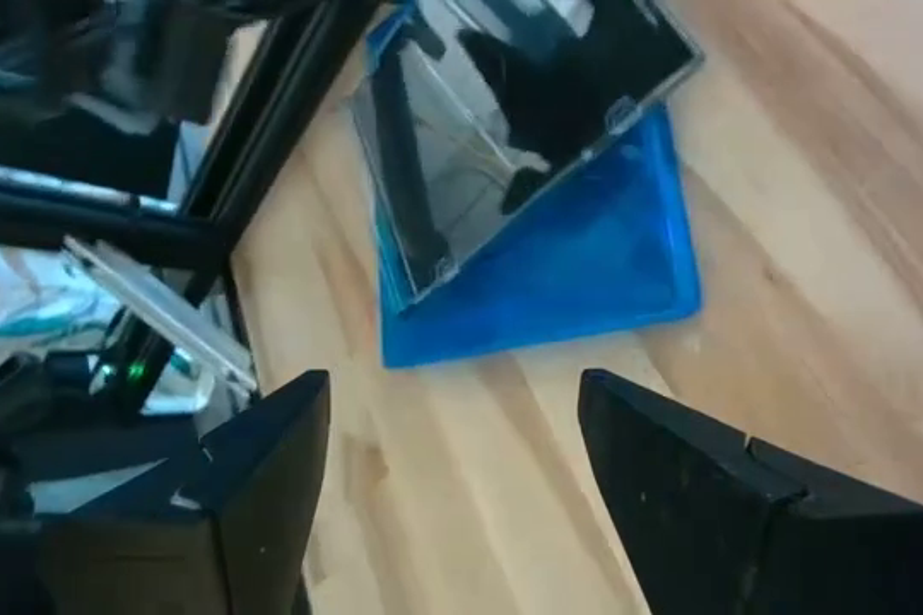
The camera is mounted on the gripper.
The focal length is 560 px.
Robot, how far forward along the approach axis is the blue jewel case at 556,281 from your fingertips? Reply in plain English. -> About 87 mm along the axis.
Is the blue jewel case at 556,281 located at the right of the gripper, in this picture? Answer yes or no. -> yes
